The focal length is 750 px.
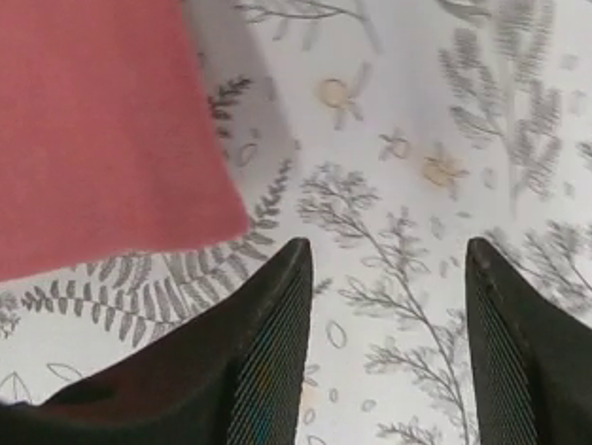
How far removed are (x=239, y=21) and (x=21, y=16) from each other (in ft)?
0.192

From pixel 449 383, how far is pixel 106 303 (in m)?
0.119

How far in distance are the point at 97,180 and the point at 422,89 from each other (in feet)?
0.322

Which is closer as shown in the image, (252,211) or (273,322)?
(273,322)

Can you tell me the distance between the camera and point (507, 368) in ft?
0.296

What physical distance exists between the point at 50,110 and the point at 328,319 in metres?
0.110

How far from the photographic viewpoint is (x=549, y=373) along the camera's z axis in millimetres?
80

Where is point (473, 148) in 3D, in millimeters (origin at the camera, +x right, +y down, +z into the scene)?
(57, -23, 232)

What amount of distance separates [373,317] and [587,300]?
7.4cm

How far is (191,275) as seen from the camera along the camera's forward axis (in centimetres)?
25.2

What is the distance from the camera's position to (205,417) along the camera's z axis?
7.2 cm

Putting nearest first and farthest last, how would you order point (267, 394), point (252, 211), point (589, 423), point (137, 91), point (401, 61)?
point (589, 423)
point (267, 394)
point (137, 91)
point (401, 61)
point (252, 211)

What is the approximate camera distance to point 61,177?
21.4 centimetres

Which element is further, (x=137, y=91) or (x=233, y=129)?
(x=233, y=129)

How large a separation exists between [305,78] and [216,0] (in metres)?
0.035

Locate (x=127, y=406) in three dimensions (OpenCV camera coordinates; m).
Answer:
(-0.015, 0.017, 0.073)

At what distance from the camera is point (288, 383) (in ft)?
0.393

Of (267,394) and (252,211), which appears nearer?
(267,394)

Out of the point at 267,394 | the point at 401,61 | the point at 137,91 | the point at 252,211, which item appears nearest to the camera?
the point at 267,394

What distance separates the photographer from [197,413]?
7.0 cm

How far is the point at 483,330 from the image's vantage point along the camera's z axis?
0.391 ft

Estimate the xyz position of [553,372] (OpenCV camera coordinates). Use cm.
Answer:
(2.8, 1.7, 8.1)

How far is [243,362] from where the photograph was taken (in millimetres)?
89
